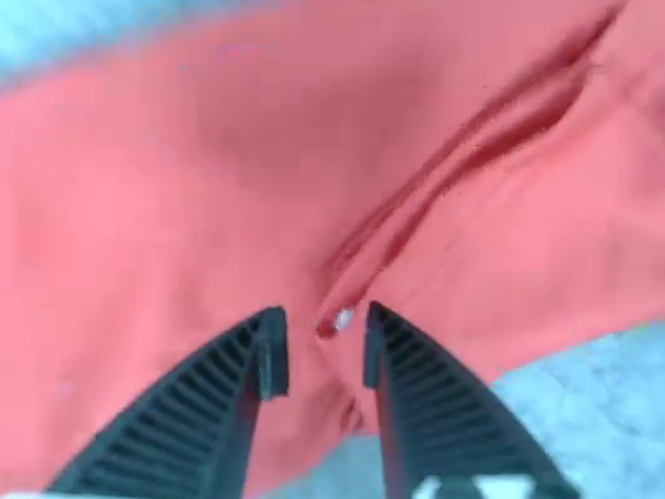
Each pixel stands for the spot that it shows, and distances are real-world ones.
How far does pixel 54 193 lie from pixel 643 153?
18.3cm

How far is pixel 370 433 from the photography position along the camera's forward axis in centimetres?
20.7

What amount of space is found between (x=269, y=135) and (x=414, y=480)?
11.8cm

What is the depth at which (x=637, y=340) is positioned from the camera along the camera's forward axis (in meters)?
0.199

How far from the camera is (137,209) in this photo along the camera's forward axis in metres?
0.181

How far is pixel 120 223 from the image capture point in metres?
0.182

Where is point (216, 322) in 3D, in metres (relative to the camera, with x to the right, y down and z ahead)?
(-0.039, 0.024, 0.193)

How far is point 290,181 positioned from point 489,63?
6.9cm

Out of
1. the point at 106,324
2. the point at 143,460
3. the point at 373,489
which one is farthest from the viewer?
the point at 373,489

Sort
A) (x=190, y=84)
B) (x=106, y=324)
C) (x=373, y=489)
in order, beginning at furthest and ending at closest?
(x=373, y=489) > (x=106, y=324) > (x=190, y=84)

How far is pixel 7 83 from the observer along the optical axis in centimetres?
16.7

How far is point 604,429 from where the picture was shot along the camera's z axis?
8.24 inches

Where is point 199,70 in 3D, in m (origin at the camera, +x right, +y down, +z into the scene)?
(-0.039, -0.053, 0.168)

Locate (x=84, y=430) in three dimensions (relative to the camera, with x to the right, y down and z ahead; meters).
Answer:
(-0.087, 0.064, 0.204)

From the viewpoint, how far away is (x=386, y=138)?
0.176 m

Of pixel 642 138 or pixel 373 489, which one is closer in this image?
pixel 642 138

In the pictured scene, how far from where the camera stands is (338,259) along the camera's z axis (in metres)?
0.188

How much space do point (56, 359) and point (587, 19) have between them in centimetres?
19.9

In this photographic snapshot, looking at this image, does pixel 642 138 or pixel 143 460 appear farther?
pixel 642 138

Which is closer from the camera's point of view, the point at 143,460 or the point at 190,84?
the point at 143,460

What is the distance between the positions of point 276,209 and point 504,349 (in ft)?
0.299

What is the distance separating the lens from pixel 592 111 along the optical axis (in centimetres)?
17.5

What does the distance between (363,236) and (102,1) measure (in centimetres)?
10.3
